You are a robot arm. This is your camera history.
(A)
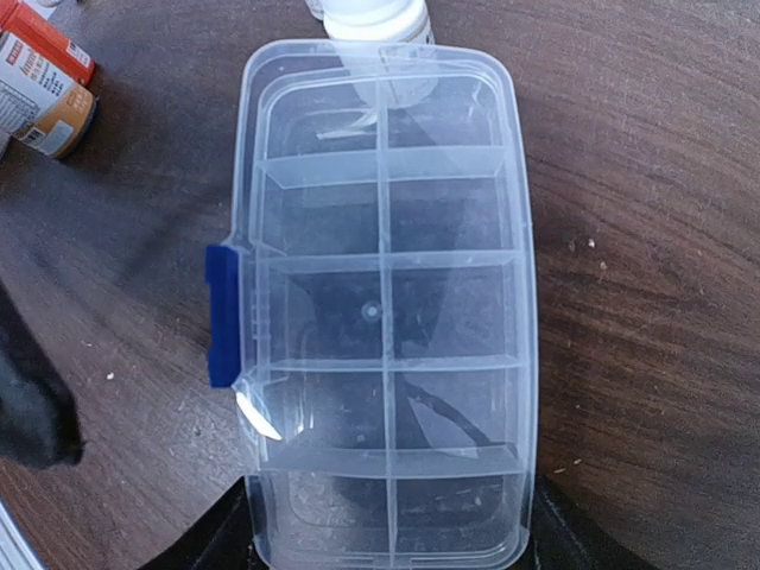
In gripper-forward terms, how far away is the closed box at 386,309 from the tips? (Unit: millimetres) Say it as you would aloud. twenty-eight millimetres
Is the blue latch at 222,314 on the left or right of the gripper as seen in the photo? left
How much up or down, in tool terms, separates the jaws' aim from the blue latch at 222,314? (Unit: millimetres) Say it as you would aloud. up: forty-seven millimetres
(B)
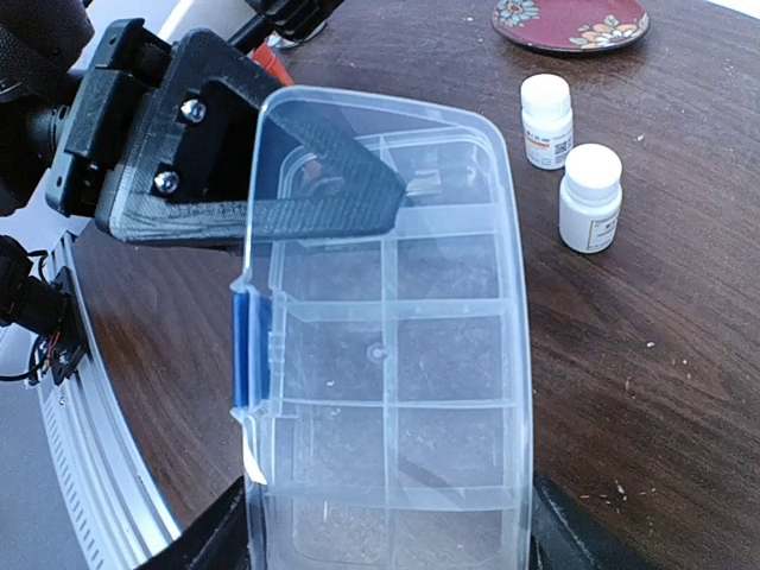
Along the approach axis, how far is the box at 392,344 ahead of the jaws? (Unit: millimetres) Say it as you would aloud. seventeen millimetres
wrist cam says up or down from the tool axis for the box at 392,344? up
